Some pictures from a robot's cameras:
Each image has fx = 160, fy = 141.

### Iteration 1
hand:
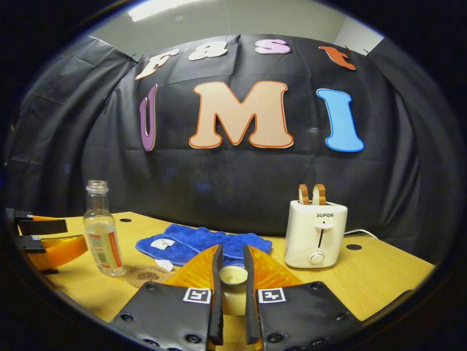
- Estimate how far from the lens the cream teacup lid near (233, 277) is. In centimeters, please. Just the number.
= 10

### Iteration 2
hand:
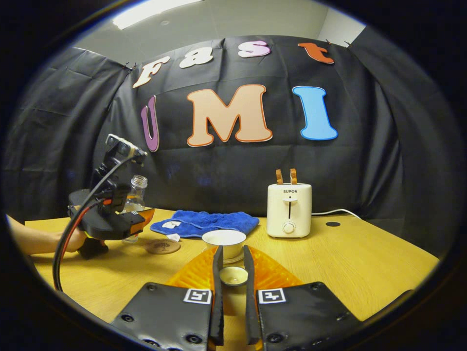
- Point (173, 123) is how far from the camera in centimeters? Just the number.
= 72
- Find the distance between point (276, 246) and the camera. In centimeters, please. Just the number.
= 36
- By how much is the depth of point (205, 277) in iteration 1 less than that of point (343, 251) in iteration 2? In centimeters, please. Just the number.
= 17
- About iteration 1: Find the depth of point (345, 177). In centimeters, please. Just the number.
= 45
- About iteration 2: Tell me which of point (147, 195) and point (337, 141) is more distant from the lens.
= point (147, 195)
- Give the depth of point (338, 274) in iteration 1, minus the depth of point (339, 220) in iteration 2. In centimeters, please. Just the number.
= -27
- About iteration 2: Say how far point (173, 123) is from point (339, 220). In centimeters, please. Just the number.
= 92
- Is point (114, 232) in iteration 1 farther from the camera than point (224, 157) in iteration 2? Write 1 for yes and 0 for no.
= 0
